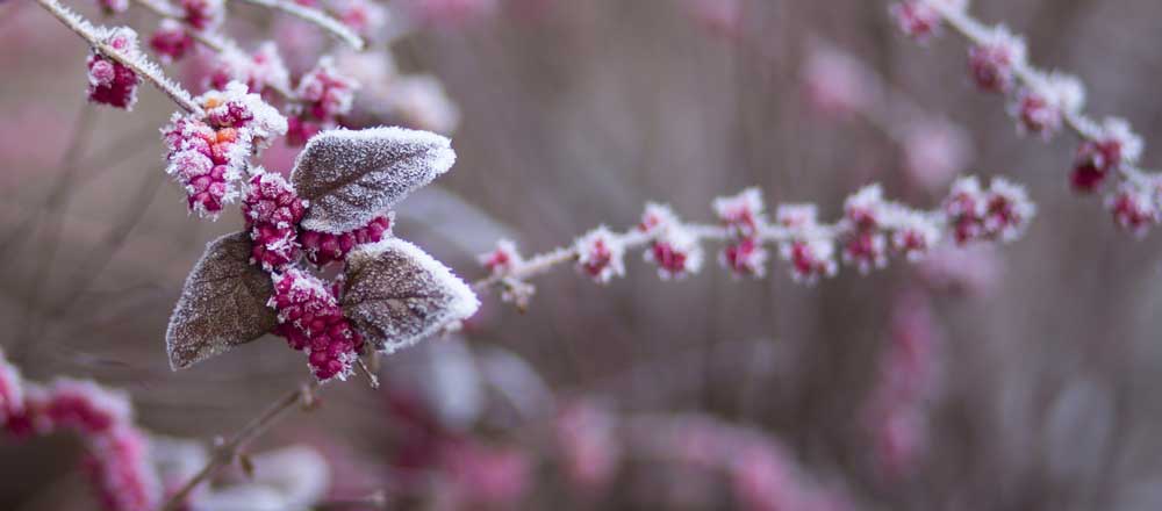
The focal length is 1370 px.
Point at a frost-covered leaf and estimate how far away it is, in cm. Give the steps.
Position in the image: (365, 173)
Edges: (299, 194), (451, 144)
Size in pixels = √((451 − 299)² + (194 − 144)²) = 160 px
True size ≈ 2.3 cm
Depth = focal length × true size / size in pixels = 1370 × 2.3 / 160 = 19.7 cm
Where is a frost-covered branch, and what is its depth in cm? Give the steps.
Position in the image: (789, 238)
Edges: (473, 285), (1031, 210)
Size in pixels = √((1031 − 473)² + (285 − 210)²) = 563 px
True size ≈ 9.9 cm
Depth = focal length × true size / size in pixels = 1370 × 9.9 / 563 = 24.1 cm
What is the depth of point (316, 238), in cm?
20.0
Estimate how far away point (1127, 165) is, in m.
0.241
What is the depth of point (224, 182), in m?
0.189
